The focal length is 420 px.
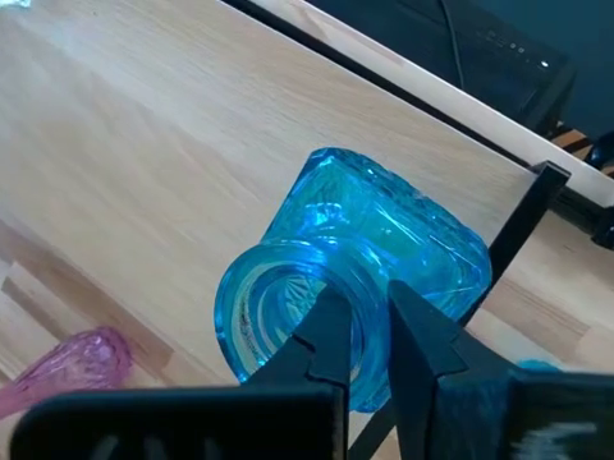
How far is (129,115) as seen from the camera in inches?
10.48

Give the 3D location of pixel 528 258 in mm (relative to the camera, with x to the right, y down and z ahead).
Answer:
(183, 24, 332)

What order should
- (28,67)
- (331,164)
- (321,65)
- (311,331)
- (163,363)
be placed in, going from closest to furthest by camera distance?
(311,331) → (331,164) → (321,65) → (28,67) → (163,363)

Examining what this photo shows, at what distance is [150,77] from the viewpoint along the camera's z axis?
0.26 meters

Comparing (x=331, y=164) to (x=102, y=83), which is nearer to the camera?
(x=331, y=164)

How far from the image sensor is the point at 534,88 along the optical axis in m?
0.64

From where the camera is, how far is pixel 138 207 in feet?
0.88

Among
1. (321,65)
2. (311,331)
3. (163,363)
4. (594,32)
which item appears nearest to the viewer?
(311,331)

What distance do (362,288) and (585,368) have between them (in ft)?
1.07

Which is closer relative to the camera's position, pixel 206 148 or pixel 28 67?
pixel 206 148

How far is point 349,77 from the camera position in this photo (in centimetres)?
22.2

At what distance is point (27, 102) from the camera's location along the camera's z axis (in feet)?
0.95

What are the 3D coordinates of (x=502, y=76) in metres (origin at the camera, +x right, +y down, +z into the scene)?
(0.316, -0.249, 0.653)

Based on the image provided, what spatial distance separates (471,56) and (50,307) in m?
0.70

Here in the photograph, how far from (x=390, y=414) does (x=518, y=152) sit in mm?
231

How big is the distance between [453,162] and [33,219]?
0.28 m

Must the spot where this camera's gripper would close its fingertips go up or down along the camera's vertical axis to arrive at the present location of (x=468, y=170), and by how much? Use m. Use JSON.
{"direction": "up", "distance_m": 0.049}

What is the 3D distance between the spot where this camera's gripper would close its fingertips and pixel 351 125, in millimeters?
137

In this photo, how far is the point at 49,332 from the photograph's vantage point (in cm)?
49.5

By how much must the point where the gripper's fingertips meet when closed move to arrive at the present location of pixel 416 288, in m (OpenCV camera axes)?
(0.015, -0.002, 0.006)

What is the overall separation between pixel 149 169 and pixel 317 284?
0.20 m

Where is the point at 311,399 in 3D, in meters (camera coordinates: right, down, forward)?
(0.000, 0.015, 0.036)

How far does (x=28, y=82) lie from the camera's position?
28.9 centimetres

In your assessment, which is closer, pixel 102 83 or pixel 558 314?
pixel 102 83

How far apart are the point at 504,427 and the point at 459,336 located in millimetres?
28

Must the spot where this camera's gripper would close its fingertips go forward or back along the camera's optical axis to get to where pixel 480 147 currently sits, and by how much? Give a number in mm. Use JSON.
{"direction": "forward", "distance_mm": 96}

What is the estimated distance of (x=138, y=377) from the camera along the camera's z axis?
1.510 ft
